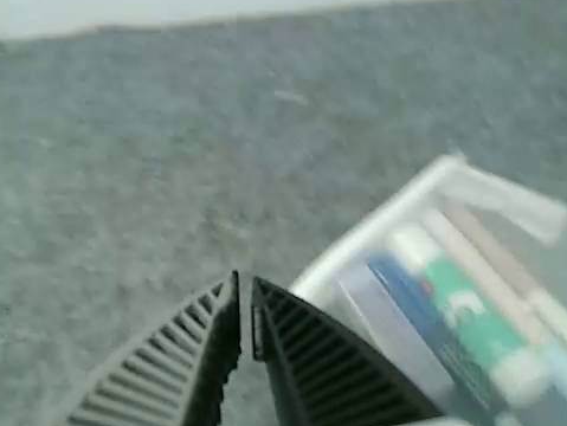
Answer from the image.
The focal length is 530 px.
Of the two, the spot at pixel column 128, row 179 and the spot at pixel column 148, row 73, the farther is the spot at pixel column 148, row 73.
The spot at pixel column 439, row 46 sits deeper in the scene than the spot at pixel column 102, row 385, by 26.0 centimetres.
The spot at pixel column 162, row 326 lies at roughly 10.7 centimetres from the camera.
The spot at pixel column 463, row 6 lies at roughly 37.9 centimetres from the camera.
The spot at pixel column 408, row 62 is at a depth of 34.1 centimetres.
